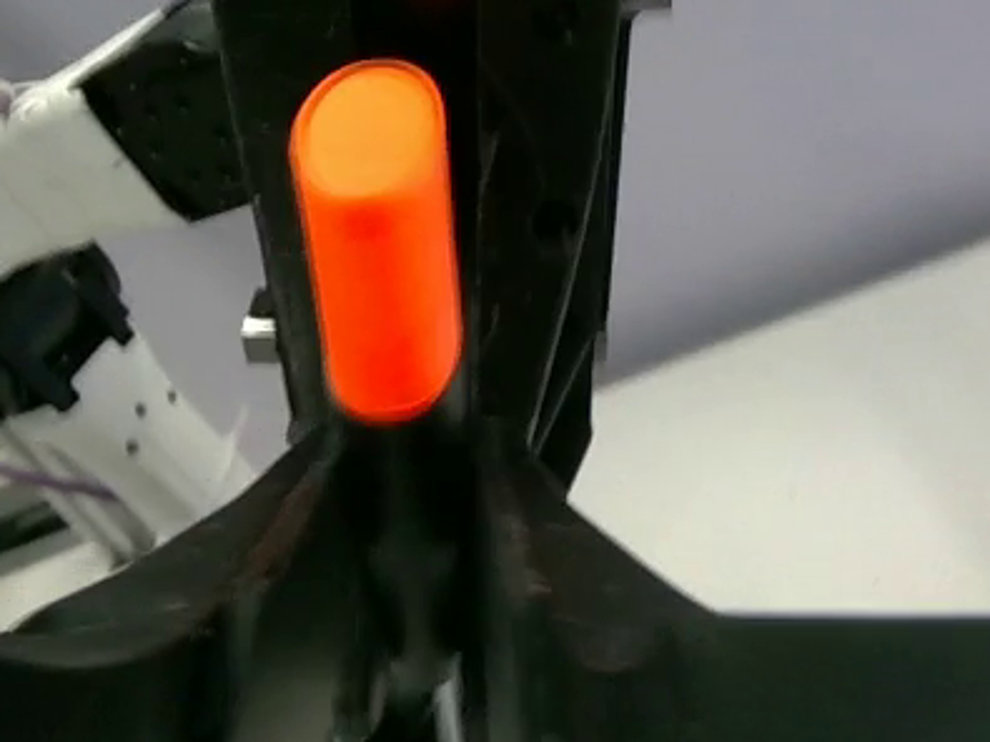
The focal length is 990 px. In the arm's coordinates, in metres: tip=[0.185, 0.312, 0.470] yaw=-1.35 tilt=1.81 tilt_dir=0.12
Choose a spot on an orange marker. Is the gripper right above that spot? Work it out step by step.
Orange marker: at (372, 126)
Going straight down, the gripper lands: below the image
Gap right in the image ~ 0.019 m
Gap up in the image ~ -0.013 m, ignoring height (the point only appears above the landing spot because of the viewpoint)
Image right, in the arm's axes = (cos(yaw), sin(yaw)) = (cos(-1.35), sin(-1.35)) = (0.219, -0.976)
Image up, in the arm's axes = (-sin(yaw), cos(yaw)) = (0.976, 0.219)
Move = gap right * image right + gap up * image up = 0.019 * (0.219, -0.976) + (-0.013) * (0.976, 0.219) = (-0.009, -0.021) m
Target = tip + move = (0.185, 0.312) + (-0.009, -0.021) = (0.176, 0.291) m
Length of the move = sqrt((-0.009)**2 + (-0.021)**2) = 0.023 m
Lined up (within 0.02 m)? 0.023 >= 0.02, so no
